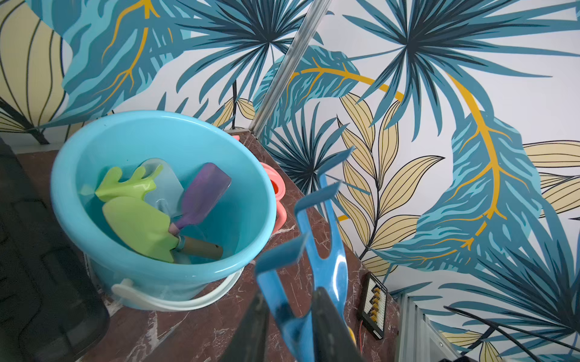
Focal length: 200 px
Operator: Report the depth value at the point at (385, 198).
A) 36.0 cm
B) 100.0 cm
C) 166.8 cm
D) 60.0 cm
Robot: D)
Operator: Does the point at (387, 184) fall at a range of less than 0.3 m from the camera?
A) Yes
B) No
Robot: B)
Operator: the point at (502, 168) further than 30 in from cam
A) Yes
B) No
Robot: B)
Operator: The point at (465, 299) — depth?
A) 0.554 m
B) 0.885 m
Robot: A)
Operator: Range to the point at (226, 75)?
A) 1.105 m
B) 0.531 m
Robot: B)
